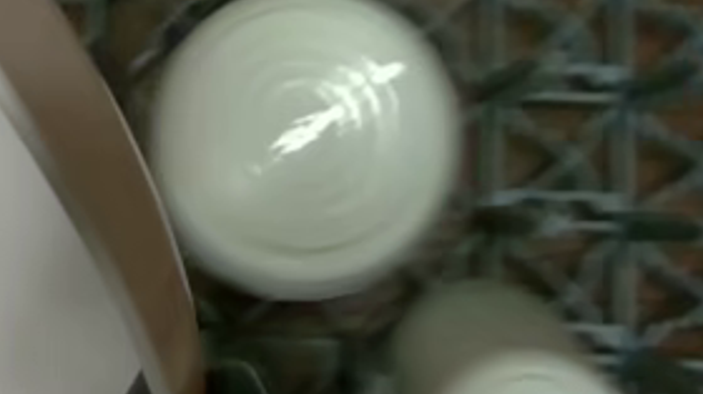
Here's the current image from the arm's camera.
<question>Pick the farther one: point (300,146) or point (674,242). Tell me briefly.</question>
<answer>It's point (674,242).</answer>
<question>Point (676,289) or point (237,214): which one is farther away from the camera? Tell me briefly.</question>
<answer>Point (676,289) lies farther out.</answer>
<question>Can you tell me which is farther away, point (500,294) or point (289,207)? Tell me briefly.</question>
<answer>Probably point (500,294).</answer>
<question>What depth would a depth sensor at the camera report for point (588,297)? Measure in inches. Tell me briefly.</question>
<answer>About 14 inches from the camera.</answer>
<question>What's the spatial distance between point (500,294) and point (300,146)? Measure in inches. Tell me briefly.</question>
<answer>That's roughly 4 inches.</answer>
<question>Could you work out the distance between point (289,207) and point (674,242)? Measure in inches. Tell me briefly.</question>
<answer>Best guess: 7 inches.</answer>
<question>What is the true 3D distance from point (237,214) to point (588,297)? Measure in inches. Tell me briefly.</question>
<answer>I get 6 inches.</answer>
